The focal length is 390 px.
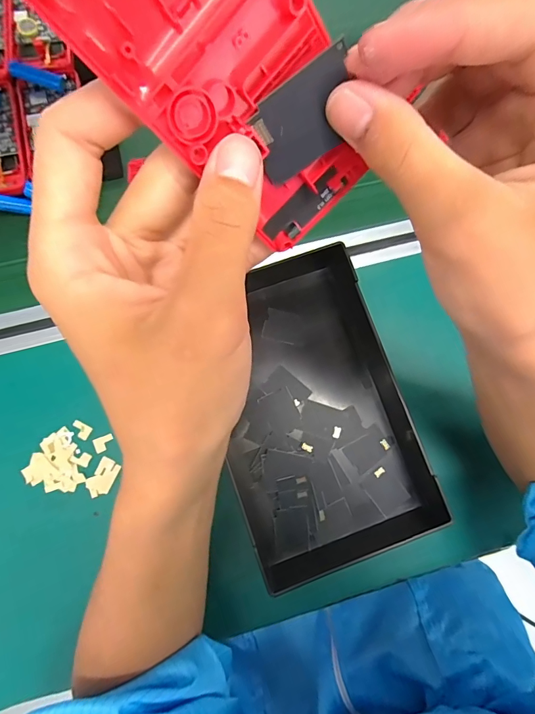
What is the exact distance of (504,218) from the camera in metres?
0.130

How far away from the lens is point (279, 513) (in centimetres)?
34.9

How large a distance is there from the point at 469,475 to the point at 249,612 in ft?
0.825

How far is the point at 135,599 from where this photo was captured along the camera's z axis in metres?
0.206

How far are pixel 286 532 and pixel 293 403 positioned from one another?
116mm

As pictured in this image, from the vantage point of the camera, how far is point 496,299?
0.145 metres

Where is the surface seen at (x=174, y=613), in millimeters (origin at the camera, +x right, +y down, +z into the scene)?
(-54, 150, 228)

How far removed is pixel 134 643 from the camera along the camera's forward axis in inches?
8.83

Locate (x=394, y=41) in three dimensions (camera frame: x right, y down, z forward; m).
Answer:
(0.037, -0.091, 0.113)

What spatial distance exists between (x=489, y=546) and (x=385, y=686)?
15.6 centimetres

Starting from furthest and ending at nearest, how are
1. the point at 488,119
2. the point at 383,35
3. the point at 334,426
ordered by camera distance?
the point at 334,426 → the point at 488,119 → the point at 383,35

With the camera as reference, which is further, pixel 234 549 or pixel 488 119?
pixel 234 549

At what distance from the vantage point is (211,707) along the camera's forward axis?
24.0 centimetres

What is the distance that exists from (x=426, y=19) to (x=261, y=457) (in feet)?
1.024

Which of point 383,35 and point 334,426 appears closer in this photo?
point 383,35

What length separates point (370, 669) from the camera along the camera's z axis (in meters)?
0.347

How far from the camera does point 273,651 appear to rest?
402 millimetres

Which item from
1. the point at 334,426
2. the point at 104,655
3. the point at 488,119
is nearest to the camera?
the point at 488,119

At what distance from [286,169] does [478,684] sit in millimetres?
451

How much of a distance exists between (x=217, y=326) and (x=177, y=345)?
0.014 meters

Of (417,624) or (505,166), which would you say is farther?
(417,624)

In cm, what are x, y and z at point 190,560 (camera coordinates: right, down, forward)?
(-4.1, 10.9, 20.9)

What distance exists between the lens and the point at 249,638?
1.387ft
